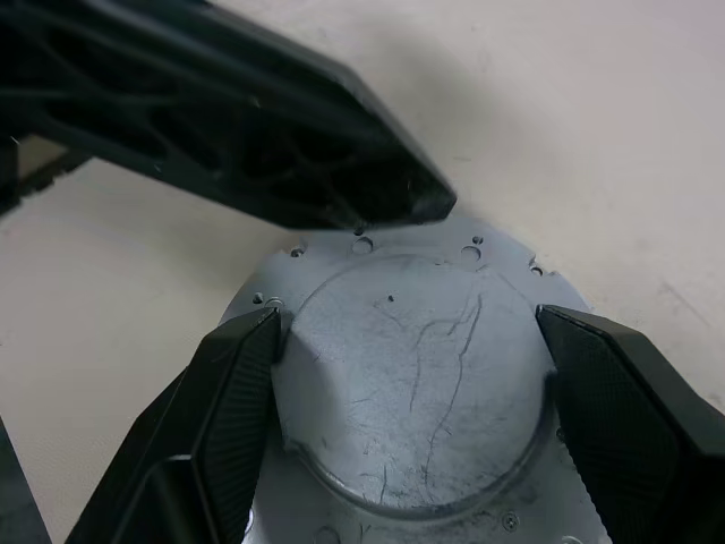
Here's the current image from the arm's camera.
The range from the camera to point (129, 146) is 7.0 centimetres.
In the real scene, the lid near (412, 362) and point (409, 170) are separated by 3.9 centimetres, point to point.
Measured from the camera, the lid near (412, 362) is 9.2 centimetres away.
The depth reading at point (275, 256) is 10.9 centimetres.
